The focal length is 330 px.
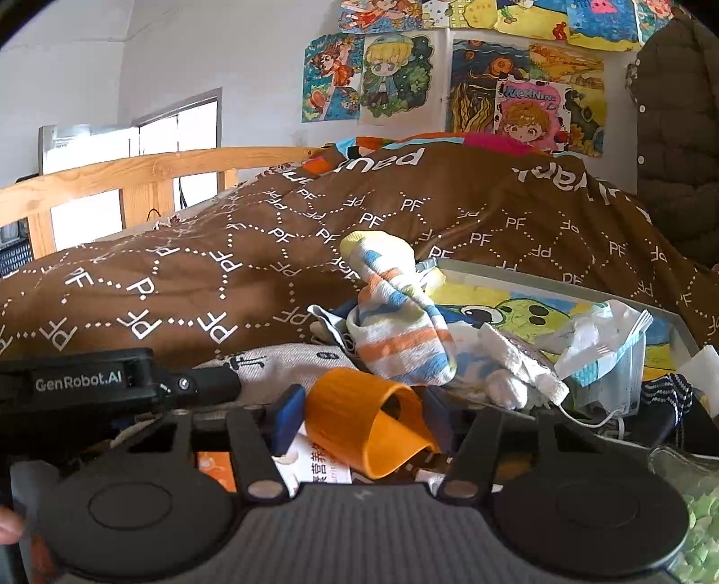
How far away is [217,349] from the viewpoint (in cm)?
27.6

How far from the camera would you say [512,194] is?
508 millimetres

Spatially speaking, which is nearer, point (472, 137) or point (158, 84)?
point (472, 137)

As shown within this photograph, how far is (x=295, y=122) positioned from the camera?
1149 mm

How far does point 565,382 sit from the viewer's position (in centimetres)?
18.4

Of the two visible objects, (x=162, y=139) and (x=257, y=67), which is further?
(x=162, y=139)

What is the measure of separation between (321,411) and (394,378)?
0.08 meters

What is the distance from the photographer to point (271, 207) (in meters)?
0.47

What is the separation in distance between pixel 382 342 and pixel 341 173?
0.53 m

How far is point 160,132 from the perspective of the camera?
5.008ft

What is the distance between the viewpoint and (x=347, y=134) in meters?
1.09

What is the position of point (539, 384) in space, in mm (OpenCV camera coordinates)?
(102, 42, 171)

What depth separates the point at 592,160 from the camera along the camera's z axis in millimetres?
784

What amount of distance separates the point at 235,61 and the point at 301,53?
0.38 meters

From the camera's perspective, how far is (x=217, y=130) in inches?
51.38

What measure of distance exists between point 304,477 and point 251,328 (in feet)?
0.65

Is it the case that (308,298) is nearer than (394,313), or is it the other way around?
(394,313)

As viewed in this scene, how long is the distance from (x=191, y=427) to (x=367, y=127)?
1.19 m

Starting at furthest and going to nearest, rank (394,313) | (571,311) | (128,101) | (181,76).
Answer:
(128,101) > (181,76) > (571,311) > (394,313)

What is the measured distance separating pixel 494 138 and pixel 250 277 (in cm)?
60.2

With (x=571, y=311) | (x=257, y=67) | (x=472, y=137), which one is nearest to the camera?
(x=571, y=311)

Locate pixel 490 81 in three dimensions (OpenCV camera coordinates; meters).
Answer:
(0.401, -0.732, 0.820)

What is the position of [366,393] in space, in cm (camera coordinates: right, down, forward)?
(0.1, 3.2, 12.9)
